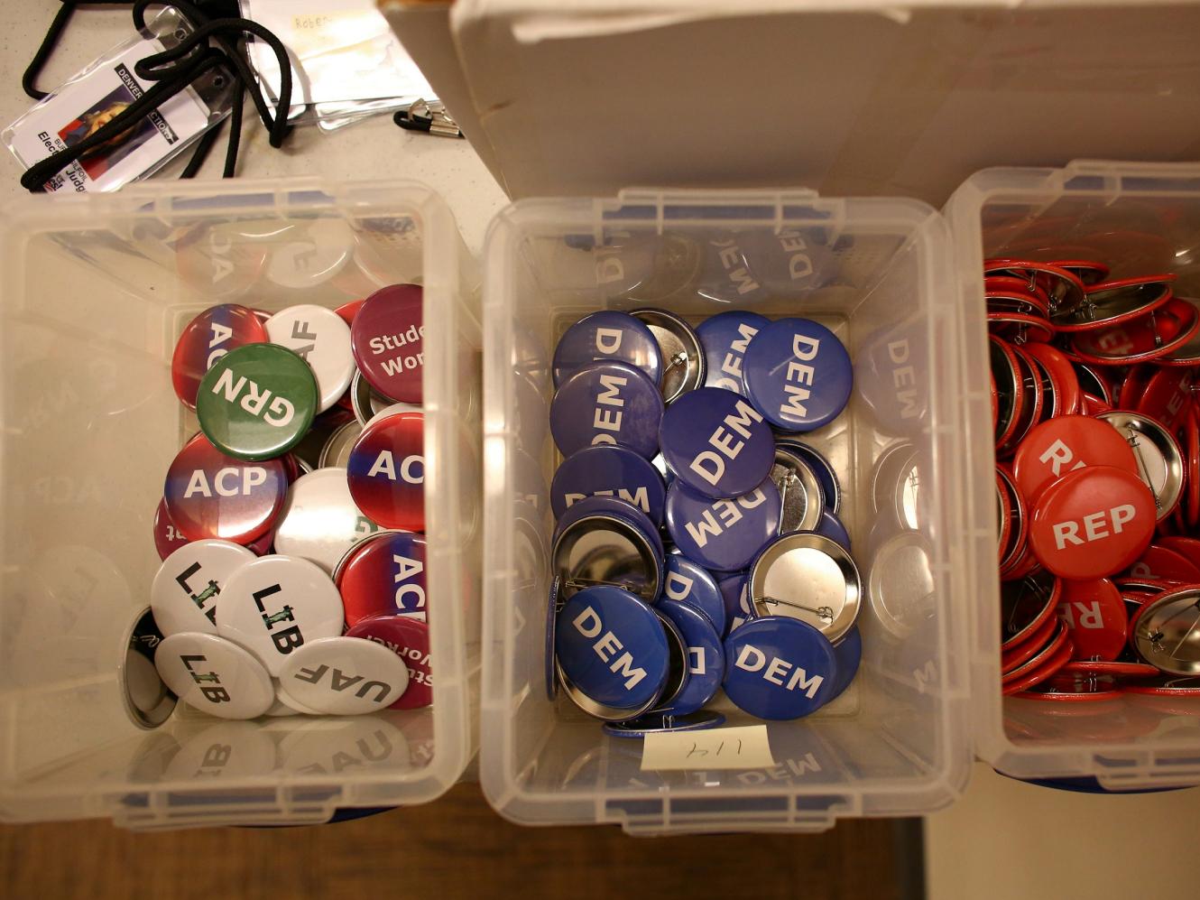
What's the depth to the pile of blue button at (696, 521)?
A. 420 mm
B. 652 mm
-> A. 420 mm
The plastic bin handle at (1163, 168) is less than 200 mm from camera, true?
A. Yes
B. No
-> B. No
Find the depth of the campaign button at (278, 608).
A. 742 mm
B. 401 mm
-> B. 401 mm
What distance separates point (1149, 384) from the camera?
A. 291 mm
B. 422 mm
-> B. 422 mm
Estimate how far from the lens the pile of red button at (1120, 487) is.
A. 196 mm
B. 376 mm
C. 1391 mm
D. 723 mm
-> B. 376 mm
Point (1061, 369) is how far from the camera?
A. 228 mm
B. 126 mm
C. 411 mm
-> C. 411 mm
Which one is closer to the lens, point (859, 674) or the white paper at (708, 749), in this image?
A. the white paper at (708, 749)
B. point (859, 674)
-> A. the white paper at (708, 749)
